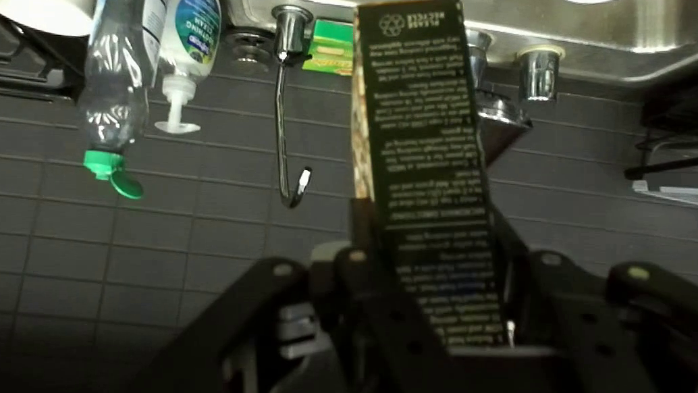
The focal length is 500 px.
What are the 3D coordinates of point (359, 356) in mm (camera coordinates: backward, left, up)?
(-102, -2, -33)

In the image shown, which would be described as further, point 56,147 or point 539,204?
point 539,204

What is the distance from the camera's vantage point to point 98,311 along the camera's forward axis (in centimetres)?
60.2

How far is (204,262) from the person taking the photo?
24.63 inches

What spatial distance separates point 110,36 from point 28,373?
440 millimetres

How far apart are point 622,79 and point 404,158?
0.619 meters

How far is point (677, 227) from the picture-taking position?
741 mm

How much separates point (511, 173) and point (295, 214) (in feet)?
1.020

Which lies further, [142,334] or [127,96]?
[142,334]

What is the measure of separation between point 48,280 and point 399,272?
0.603m

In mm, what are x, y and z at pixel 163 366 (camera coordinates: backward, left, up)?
(-88, 33, -30)

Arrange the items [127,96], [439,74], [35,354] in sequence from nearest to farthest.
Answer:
[439,74], [127,96], [35,354]

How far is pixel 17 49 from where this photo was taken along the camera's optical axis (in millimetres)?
460

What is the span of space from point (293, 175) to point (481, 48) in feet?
0.923

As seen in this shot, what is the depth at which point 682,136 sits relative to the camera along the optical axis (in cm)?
63.4

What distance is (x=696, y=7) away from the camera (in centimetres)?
51.7

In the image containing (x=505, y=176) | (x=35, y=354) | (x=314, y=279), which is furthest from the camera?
(x=505, y=176)

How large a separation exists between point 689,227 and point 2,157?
3.101 feet

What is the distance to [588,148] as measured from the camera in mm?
728

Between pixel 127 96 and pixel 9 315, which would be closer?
pixel 127 96

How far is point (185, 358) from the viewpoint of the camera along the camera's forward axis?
3.52 inches

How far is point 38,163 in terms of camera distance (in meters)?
0.608

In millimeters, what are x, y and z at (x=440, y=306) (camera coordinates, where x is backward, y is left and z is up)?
(-134, -24, -29)
